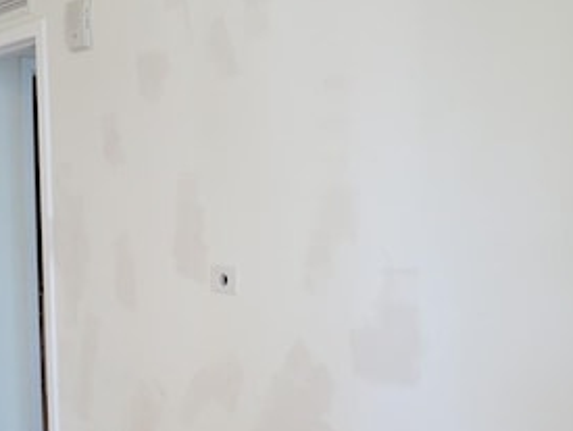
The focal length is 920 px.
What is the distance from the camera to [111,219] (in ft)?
9.99

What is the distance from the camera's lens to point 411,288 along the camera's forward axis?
6.95 ft

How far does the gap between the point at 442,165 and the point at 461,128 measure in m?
0.09

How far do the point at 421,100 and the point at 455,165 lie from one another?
17 centimetres

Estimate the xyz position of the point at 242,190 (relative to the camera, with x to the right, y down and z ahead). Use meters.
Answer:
(-0.12, -0.07, 2.55)

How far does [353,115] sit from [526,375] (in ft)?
2.45

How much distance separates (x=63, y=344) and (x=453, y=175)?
1810 mm

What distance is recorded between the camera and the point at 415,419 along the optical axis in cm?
211

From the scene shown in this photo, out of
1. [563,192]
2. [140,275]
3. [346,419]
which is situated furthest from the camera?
[140,275]

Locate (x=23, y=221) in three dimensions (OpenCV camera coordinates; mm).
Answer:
(-1235, 30, 4258)

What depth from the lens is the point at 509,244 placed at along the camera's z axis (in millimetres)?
1941

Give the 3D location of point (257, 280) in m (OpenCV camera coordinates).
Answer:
(-0.08, 0.18, 2.51)

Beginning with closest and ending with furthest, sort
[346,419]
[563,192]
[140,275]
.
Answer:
[563,192], [346,419], [140,275]

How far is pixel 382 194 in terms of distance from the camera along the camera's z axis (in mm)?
2187

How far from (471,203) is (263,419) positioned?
897mm

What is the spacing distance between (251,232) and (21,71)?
2199 millimetres

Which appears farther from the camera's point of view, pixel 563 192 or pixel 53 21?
pixel 53 21

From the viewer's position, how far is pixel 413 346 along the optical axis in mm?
2116

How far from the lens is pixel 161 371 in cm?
286

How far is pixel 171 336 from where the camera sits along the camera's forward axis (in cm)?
281

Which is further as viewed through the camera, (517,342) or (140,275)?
(140,275)

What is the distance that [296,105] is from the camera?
94.1 inches

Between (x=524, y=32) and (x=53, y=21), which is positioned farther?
(x=53, y=21)
